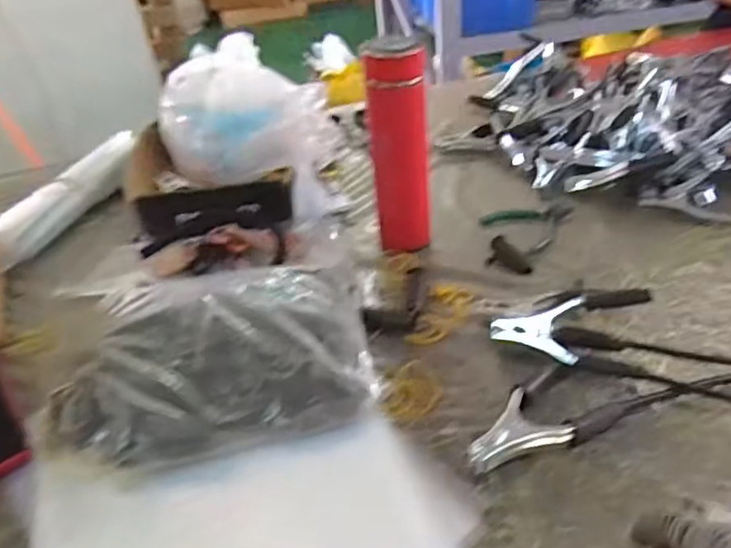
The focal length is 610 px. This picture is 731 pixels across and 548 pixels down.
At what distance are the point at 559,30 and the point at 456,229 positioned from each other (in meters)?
2.024

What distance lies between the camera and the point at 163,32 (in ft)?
8.205

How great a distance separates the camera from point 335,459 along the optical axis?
495mm

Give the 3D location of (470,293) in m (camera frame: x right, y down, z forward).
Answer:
(0.118, 0.022, 0.661)

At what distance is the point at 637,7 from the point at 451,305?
221.5 cm

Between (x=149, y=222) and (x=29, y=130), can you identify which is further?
(x=29, y=130)

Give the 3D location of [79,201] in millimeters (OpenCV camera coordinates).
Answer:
(-372, -94, 868)

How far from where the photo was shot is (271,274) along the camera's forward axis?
61.6cm

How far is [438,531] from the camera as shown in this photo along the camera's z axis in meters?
0.432

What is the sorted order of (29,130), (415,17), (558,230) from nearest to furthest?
1. (558,230)
2. (29,130)
3. (415,17)

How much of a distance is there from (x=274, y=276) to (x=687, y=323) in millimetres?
420

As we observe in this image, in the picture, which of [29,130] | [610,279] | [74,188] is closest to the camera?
[610,279]

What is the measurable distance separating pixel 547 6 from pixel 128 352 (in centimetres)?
234.4

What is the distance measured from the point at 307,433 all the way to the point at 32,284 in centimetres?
46.7

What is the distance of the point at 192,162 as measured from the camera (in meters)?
0.818

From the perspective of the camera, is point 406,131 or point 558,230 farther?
point 558,230

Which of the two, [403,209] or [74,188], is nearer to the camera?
[403,209]

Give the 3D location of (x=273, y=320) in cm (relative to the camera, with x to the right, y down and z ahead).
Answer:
(-7.5, 4.1, 53.3)

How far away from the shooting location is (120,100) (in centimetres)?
153.1

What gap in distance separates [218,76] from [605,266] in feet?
1.733

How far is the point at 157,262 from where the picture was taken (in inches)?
29.36

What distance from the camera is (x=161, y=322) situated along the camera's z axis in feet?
1.870

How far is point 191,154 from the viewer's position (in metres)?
0.806
